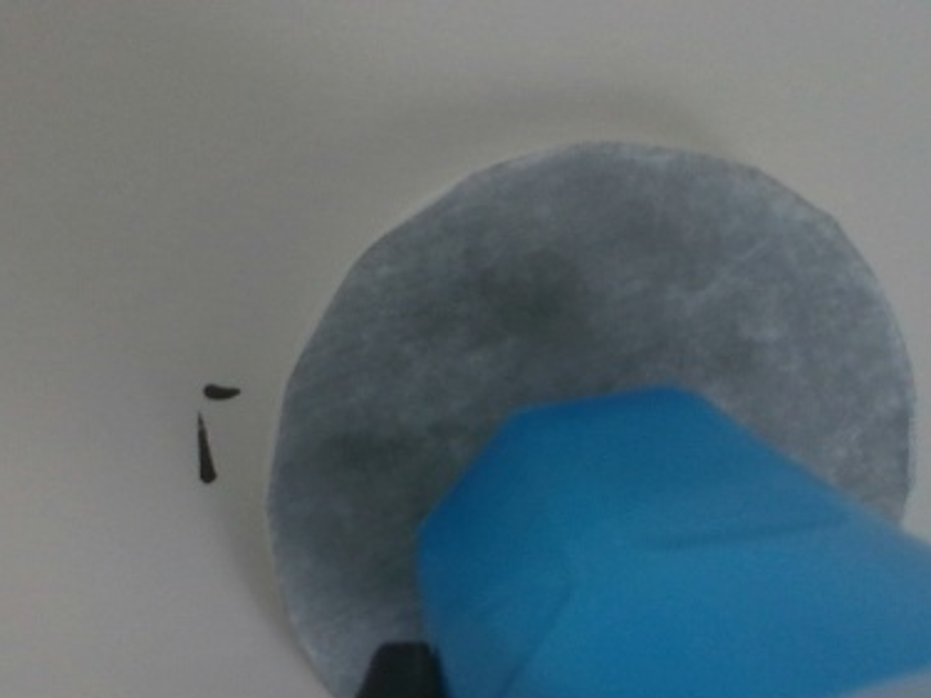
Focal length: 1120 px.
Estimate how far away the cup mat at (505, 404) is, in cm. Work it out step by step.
Real size ≈ 7.7 cm
Opposite edges: (267, 485), (877, 280)
Size in the image = √((877 − 267)² + (485 − 280)²) = 644 px
Distance = focal length × real size ÷ size in the image = 1120 × 7.7 ÷ 644 = 13.4 cm
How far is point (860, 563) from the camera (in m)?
0.142
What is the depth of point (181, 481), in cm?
14.5
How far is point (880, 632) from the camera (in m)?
0.139
